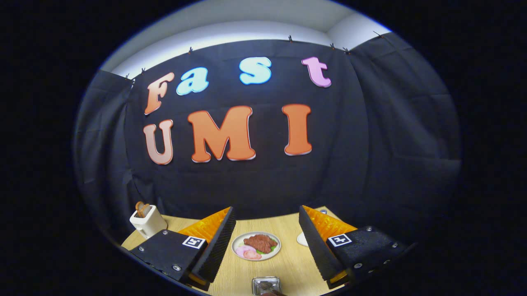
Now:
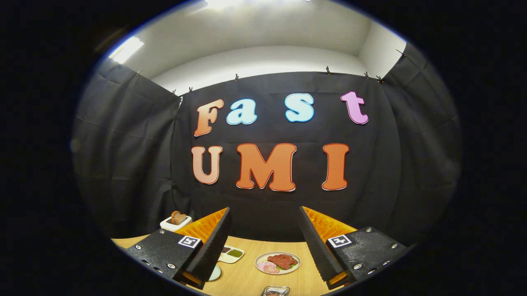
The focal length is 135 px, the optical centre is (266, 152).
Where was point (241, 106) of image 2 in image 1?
[192, 75]
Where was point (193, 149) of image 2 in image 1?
[145, 129]
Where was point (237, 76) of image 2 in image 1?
[191, 49]
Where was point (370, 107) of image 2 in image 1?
[334, 72]
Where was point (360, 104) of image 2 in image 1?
[322, 69]
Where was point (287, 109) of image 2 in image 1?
[242, 72]
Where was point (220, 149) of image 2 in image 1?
[170, 122]
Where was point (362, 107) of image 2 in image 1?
[325, 72]
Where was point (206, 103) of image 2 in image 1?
[157, 79]
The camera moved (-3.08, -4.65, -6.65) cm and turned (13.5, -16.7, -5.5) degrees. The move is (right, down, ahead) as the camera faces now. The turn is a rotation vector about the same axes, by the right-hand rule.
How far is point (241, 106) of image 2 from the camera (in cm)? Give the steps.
Match in image 1: (192, 75)
Lens distortion: too large to triangulate
Estimated depth: about 89.1 cm
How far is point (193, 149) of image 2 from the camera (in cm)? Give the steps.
Match in image 1: (145, 129)
Lens distortion: too large to triangulate
Estimated depth: about 93.5 cm
